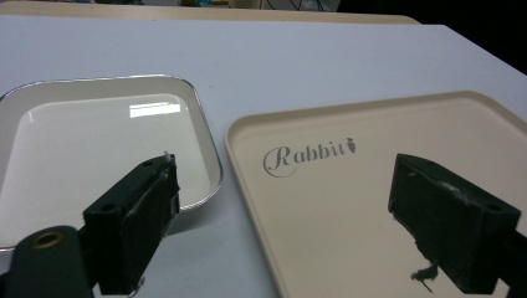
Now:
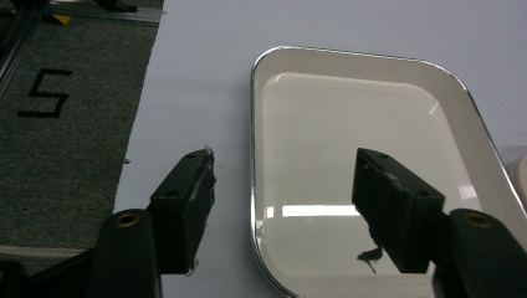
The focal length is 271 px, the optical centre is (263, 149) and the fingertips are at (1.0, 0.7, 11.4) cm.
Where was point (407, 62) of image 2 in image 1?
[153, 77]
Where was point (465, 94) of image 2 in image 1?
[193, 93]
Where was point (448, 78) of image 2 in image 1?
[183, 83]
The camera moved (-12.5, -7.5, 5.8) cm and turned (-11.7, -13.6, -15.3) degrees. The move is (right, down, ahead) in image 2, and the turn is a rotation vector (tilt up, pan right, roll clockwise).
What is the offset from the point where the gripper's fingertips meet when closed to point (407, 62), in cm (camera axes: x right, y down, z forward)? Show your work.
In image 1: (153, 77)
Lens distortion: small
Without the rotation = (153, 77) rotated by (11.7, 13.6, 15.3) degrees = (246, 1)
Shift in x = 246 − 407 = -161 px
Pixels from centre = 246 − 263 = -17 px
Depth = (focal length × move right − pixels from centre × move ahead) ÷ shift = (271 × (-12.5) − (-17) × 5.8) ÷ (-161) = (-3387.5 − (-98.6)) ÷ (-161) = -3288.9 ÷ (-161) = 20.4 cm
Right of the camera = (x − centre x) × depth ÷ focal length = (407 − 263) × 20.4 ÷ 271 = 10.8 cm
Down from the camera = (y − centre y) × depth ÷ focal length = (62 − 149) × 20.4 ÷ 271 = -6.5 cm
Offset = (right, down, depth) − fingertips = (10.8, -6.5, 20.4) − (1.0, 0.7, 11.4) = (9.8, -7.2, 9.0) cm
Between the fingers? no
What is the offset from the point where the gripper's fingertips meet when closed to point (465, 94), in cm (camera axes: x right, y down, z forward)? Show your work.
In image 1: (193, 93)
Lens distortion: small
Without the rotation = (193, 93) rotated by (11.7, 13.6, 15.3) degrees = (281, 26)
Shift in x = 281 − 465 = -184 px
Pixels from centre = 281 − 263 = 18 px
Depth = (focal length × move right − pixels from centre × move ahead) ÷ shift = (271 × (-12.5) − 18 × 5.8) ÷ (-184) = (-3387.5 − 104.4) ÷ (-184) = -3491.9 ÷ (-184) = 19.0 cm
Right of the camera = (x − centre x) × depth ÷ focal length = (465 − 263) × 19.0 ÷ 271 = 14.2 cm
Down from the camera = (y − centre y) × depth ÷ focal length = (94 − 149) × 19.0 ÷ 271 = -3.9 cm
Offset = (right, down, depth) − fingertips = (14.2, -3.9, 19.0) − (1.0, 0.7, 11.4) = (13.2, -4.6, 7.6) cm
Between the fingers? no
